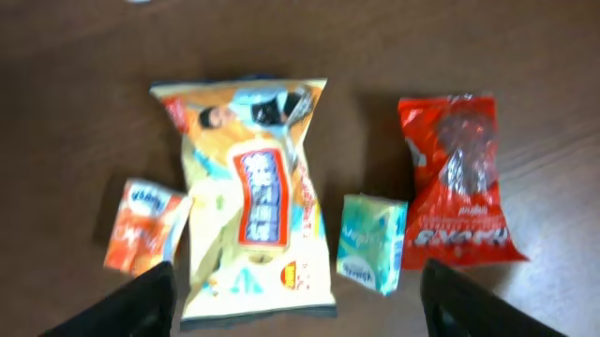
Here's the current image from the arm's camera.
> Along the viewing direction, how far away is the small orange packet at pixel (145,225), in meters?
0.25
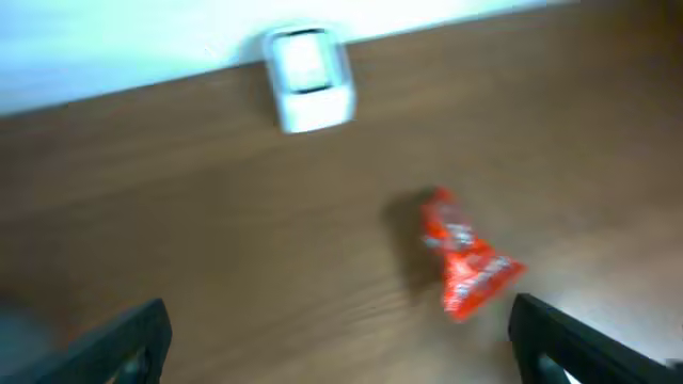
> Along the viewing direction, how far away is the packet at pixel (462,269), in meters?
0.42
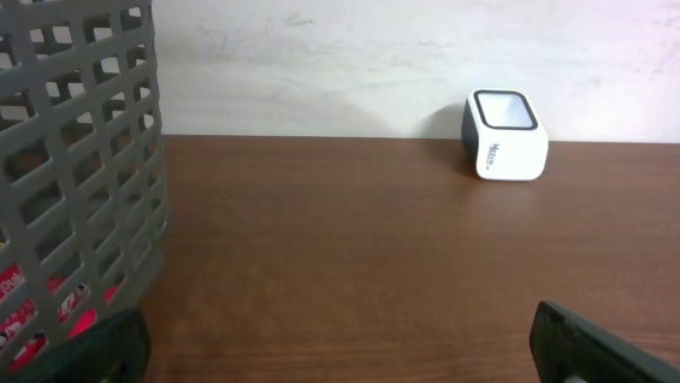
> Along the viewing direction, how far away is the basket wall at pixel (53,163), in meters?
0.19
